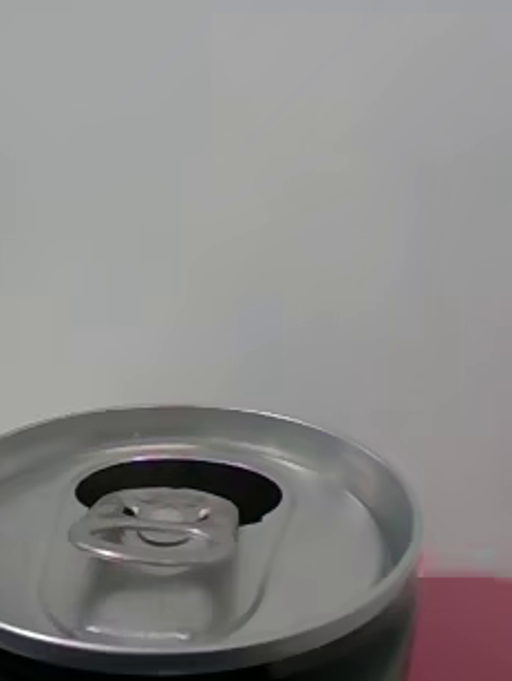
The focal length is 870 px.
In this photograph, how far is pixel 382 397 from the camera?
430 mm

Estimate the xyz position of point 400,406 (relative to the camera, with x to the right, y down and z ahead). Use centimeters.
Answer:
(6.8, 3.3, 42.3)

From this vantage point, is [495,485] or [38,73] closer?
[495,485]

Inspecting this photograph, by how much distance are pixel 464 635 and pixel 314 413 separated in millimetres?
140

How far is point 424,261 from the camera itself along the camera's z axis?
0.404 meters

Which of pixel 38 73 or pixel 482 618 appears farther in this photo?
pixel 38 73

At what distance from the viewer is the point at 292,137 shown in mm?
447

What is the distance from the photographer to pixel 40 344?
2.123 ft

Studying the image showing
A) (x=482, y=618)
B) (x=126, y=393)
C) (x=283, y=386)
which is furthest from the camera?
(x=126, y=393)

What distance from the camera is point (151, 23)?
1.667 feet

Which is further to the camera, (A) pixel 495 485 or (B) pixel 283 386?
(B) pixel 283 386

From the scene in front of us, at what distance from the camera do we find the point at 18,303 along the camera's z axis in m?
0.662

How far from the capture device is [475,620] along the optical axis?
37.1cm

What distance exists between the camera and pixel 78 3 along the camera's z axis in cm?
55.2

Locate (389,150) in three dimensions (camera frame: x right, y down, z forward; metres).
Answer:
(0.059, -0.083, 0.409)

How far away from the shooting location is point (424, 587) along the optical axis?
0.376 metres

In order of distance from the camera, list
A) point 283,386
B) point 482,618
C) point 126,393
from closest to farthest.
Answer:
1. point 482,618
2. point 283,386
3. point 126,393

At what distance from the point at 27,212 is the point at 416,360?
0.341 m

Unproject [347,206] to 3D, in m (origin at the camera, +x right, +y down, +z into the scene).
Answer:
(0.043, -0.063, 0.430)

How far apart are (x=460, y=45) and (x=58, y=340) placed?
1.182ft

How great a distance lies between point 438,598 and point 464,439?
0.239 ft

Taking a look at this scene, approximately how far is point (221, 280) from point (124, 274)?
3.59 inches

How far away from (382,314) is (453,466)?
0.078 m
